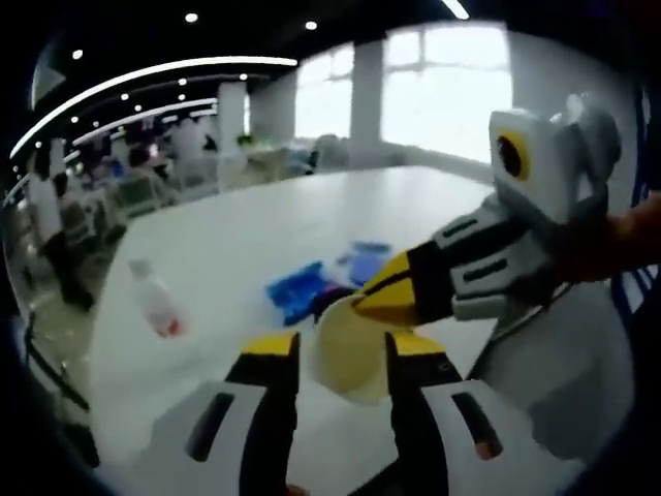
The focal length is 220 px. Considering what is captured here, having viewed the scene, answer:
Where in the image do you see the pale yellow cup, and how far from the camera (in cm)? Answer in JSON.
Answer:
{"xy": [346, 357], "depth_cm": 12.6}

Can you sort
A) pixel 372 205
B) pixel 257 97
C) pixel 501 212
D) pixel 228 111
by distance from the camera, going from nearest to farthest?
pixel 501 212 < pixel 372 205 < pixel 228 111 < pixel 257 97

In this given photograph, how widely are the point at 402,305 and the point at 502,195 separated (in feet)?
0.326

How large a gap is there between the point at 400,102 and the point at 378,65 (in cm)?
71.2

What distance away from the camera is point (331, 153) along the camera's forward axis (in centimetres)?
238.4

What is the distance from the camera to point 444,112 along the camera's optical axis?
2.024m

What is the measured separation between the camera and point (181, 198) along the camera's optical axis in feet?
5.778

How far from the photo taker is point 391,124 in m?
2.622

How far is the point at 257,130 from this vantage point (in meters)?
5.235

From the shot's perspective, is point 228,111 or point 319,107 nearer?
point 319,107

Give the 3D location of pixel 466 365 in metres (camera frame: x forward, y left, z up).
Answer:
(0.256, -0.194, -0.186)

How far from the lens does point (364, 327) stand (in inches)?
5.41

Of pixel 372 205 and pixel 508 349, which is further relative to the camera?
pixel 372 205

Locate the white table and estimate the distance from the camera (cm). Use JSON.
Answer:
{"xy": [248, 238], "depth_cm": 59.0}

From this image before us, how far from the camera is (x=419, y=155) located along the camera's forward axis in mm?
2461

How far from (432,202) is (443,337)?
30.54 inches

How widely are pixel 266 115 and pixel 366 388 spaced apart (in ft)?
19.965

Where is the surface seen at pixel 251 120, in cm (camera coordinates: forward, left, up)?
(528.2, 254.3, 355.4)

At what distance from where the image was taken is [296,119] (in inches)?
163.46
